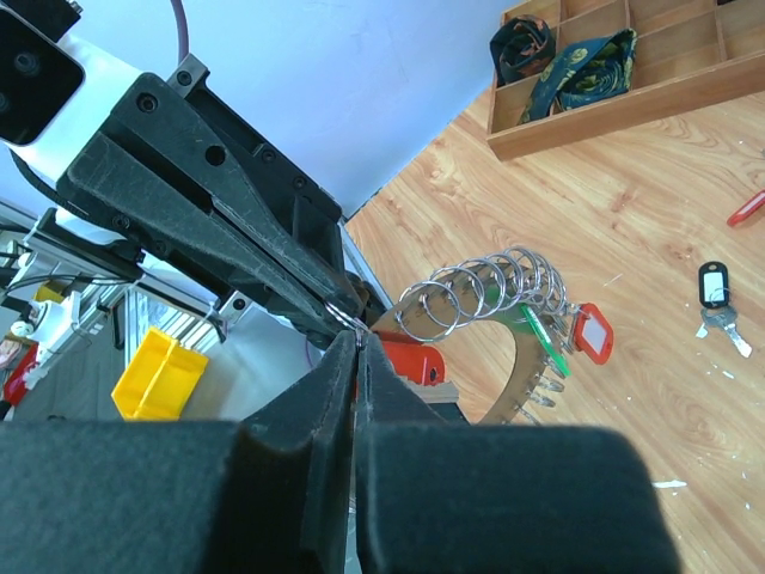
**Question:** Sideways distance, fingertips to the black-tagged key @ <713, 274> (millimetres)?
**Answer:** For the black-tagged key @ <713, 274>: 313 mm right.

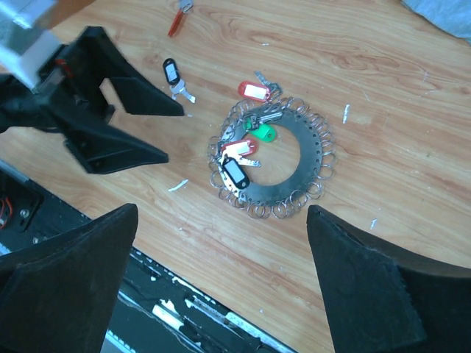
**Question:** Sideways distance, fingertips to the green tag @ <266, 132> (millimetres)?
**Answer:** For the green tag @ <266, 132>: 51 mm right.

